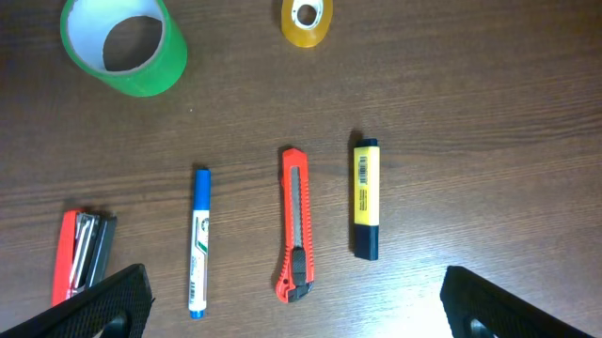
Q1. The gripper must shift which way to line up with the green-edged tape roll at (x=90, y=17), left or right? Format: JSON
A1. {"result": "left"}

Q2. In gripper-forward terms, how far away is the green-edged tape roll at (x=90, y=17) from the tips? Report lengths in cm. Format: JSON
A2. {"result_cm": 23}

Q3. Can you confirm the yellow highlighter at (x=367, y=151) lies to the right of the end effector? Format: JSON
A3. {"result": true}

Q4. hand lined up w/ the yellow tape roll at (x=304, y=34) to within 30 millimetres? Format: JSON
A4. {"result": false}

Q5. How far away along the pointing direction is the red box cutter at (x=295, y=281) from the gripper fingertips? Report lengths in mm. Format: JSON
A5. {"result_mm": 147}

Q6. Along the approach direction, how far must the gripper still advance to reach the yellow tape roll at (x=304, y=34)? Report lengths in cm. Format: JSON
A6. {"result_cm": 26}

